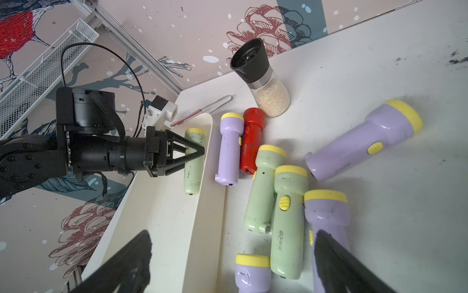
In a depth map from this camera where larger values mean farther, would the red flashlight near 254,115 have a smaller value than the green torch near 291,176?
no
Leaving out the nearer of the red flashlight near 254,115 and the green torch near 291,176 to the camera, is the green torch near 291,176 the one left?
no
